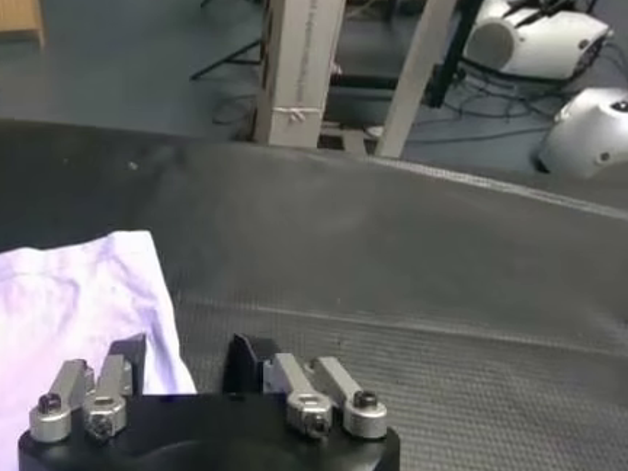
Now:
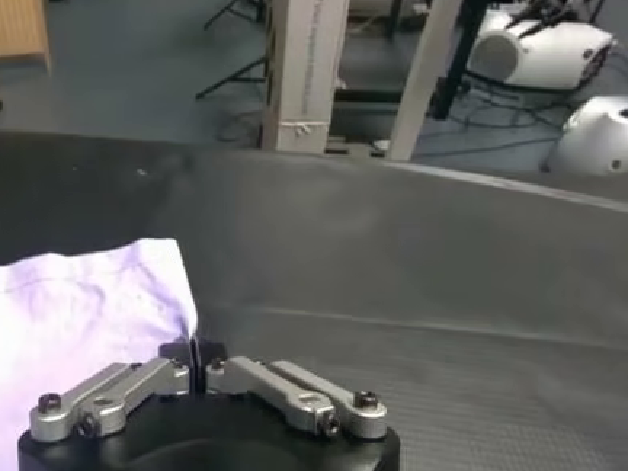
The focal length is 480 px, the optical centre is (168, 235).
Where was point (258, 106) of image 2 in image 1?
[253, 90]
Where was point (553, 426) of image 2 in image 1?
[524, 428]
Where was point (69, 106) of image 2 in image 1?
[62, 85]
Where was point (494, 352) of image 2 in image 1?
[472, 354]
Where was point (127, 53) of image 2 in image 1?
[122, 31]
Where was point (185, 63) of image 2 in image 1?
[180, 43]
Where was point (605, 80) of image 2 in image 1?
[599, 71]
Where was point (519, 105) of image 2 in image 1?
[513, 94]
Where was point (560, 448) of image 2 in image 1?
[529, 450]
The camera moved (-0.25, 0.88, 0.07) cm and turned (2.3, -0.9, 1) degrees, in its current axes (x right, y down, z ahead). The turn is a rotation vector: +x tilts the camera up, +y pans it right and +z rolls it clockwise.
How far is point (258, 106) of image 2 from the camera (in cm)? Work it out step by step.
Same point in image 1: (253, 90)
Lens distortion: small
Corrected for the turn = (253, 90) rotated by (-2.3, 0.9, -1) degrees = (257, 109)
Shift in y = 109 − 106 = 3 px, too small to triangulate
Depth by eye ≈ 210.5 cm
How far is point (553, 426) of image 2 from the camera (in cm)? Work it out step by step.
Same point in image 1: (524, 428)
Lens distortion: small
Corrected for the turn = (524, 428) rotated by (-2.3, 0.9, -1) degrees = (546, 447)
Shift in y = 447 − 426 = 21 px
Pixels from centre = 447 − 235 = 212 px
Depth = (focal length × move down − pixels from centre × move ahead) / shift = (480 × 0.88 − 212 × 0.07) / 21 = (422.4 − 14.84) / 21 = 407.56 / 21 = 19.4 cm
